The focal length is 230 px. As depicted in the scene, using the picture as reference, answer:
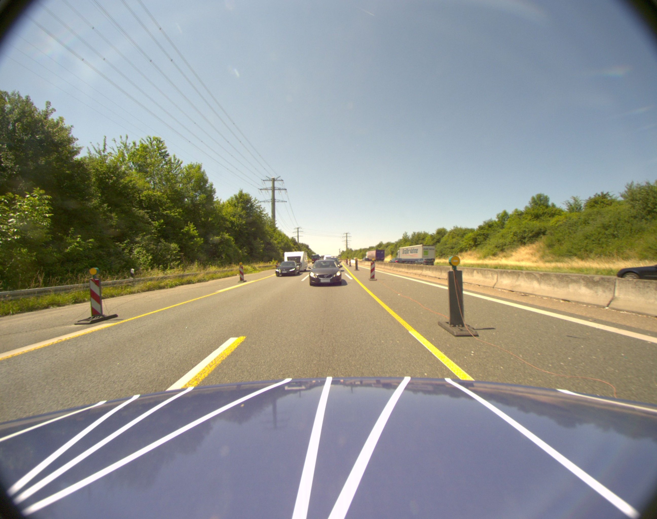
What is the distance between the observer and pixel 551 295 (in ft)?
24.4

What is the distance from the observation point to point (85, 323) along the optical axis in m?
6.72

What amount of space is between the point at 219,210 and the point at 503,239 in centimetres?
4790

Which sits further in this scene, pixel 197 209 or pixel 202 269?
pixel 197 209

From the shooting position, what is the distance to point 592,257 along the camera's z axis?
2429cm

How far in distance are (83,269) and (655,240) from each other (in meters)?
43.8

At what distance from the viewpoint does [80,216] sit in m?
14.6

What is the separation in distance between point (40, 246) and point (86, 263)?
2475 mm

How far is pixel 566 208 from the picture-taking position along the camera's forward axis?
3679 centimetres

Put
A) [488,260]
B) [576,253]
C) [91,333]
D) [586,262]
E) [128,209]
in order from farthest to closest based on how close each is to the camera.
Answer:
[488,260] → [576,253] → [586,262] → [128,209] → [91,333]

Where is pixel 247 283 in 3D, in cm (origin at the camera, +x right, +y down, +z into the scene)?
(-618, 158, 1721)

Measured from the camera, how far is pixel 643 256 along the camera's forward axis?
67.2 ft

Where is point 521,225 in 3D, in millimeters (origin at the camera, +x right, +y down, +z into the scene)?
(32437, -6178, 38975)

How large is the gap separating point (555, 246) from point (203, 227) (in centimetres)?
4722

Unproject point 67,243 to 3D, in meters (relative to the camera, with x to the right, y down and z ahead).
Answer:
(-13.19, -0.93, 11.62)

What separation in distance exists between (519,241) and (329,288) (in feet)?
133

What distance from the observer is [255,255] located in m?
45.1

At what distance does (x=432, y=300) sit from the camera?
8328mm

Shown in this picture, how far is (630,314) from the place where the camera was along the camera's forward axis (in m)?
5.47

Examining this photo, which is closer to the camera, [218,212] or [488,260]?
[218,212]

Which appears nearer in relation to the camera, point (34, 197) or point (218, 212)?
point (34, 197)

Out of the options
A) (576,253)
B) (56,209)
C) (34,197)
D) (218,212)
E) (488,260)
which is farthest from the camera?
(488,260)

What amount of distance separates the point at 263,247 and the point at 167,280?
31741mm
